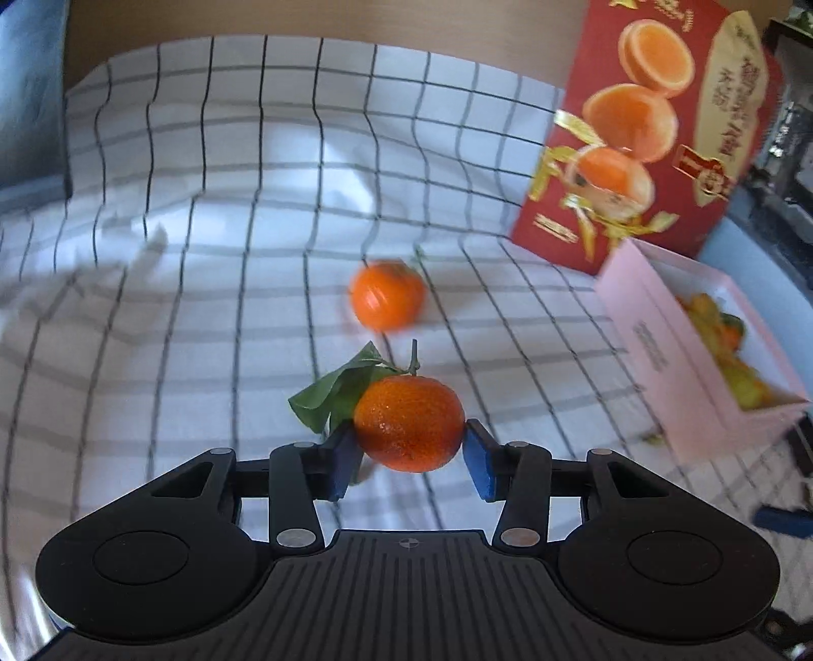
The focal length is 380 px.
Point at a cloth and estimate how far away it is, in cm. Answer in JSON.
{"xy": [167, 306], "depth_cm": 22.2}
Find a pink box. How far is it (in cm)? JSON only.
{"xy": [639, 283], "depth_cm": 27.8}
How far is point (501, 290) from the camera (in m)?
0.308
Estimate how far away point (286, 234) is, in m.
0.257
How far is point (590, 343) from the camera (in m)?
0.286
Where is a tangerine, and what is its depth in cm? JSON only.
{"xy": [407, 421], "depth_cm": 12.7}
